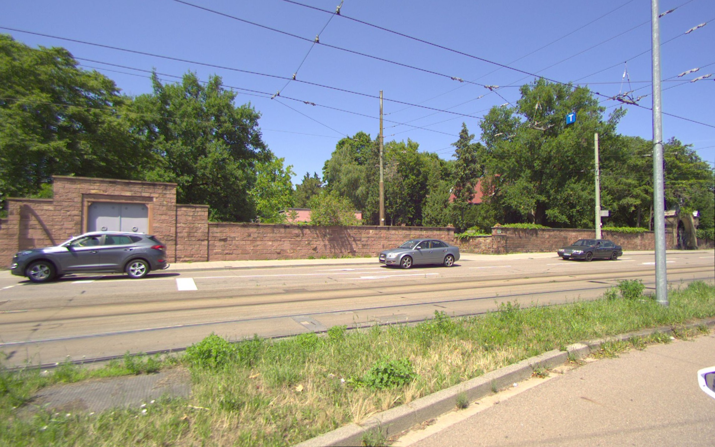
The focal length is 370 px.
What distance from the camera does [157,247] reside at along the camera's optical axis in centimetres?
1337

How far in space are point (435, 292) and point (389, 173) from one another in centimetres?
3549

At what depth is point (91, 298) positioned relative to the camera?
8.89m

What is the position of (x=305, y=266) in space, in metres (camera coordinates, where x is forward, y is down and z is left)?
(17.61, 1.84, 2.62)

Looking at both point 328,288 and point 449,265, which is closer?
point 328,288

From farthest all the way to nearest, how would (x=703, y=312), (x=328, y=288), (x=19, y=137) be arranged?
(x=19, y=137) → (x=328, y=288) → (x=703, y=312)

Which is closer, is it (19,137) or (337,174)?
(19,137)

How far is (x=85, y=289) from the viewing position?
1035 cm

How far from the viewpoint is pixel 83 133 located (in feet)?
72.8

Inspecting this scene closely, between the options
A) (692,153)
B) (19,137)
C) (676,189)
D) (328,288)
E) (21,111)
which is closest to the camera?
(328,288)

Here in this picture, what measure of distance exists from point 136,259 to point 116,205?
621cm

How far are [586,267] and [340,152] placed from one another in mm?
39049

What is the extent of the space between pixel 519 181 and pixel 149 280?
123 feet

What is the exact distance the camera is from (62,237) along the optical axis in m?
16.4

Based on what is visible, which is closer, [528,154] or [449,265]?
[449,265]

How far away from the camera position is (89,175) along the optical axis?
20.3m

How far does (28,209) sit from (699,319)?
22329mm

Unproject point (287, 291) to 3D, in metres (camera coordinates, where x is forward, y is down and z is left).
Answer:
(10.11, 1.74, 2.01)

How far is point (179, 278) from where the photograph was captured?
1293 cm

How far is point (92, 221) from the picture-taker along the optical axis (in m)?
17.1

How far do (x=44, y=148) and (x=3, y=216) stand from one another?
141 inches

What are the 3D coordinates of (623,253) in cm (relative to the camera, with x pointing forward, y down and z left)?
(2778, 198, -1994)

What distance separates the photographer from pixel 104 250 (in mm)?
12598
